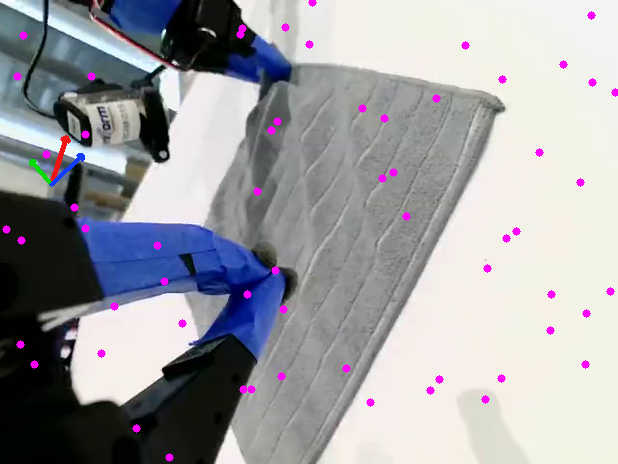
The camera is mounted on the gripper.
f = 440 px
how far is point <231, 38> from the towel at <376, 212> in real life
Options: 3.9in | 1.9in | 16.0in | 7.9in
7.9in
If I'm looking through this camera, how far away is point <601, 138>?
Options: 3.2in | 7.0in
7.0in
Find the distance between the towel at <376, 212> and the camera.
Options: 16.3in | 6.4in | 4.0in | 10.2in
10.2in
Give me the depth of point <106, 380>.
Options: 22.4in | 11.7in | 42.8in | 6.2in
22.4in
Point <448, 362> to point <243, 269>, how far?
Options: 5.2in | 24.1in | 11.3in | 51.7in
5.2in
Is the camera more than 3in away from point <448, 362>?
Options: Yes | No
Yes
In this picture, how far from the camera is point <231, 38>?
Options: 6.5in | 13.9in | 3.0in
13.9in
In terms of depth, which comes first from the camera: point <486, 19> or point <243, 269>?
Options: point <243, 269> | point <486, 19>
point <243, 269>
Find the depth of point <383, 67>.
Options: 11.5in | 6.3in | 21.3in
11.5in
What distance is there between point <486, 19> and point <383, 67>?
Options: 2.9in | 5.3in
2.9in
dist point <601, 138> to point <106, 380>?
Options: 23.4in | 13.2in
23.4in
